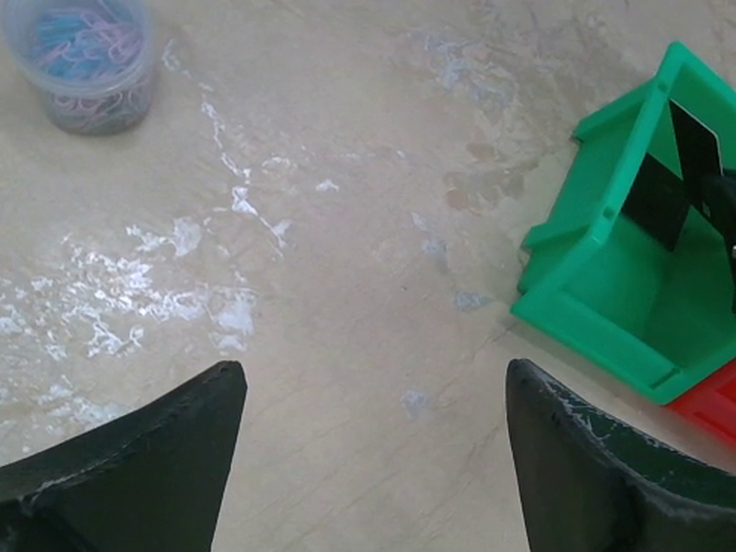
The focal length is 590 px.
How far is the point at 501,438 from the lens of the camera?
1.138 feet

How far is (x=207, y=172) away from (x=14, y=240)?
96 millimetres

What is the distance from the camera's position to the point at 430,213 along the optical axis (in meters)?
0.35

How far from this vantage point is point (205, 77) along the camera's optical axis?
32.7cm

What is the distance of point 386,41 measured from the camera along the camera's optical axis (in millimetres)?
363

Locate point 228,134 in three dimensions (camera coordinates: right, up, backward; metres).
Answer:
(-0.076, 0.077, -0.326)

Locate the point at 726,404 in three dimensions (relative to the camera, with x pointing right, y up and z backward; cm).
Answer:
(21.8, -7.9, -34.1)

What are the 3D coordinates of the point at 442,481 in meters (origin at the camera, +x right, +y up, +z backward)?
(0.043, -0.118, -0.332)

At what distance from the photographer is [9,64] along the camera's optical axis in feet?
0.98

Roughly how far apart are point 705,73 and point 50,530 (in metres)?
0.38

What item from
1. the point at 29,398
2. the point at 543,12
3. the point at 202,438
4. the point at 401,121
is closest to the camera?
the point at 202,438

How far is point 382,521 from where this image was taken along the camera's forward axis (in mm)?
319

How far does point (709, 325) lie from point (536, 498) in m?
0.28

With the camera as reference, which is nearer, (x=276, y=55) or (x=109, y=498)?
(x=109, y=498)

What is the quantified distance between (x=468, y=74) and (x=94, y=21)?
8.52 inches

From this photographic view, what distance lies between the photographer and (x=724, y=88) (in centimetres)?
33.7

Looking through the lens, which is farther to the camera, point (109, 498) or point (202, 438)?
point (202, 438)

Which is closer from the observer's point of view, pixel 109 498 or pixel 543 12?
pixel 109 498

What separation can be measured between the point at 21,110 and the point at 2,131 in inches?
0.55

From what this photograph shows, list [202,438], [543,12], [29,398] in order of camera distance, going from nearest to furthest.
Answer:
[202,438] → [29,398] → [543,12]

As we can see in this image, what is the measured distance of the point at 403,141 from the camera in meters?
0.36

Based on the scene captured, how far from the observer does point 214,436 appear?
0.410 ft

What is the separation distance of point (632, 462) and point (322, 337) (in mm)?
252
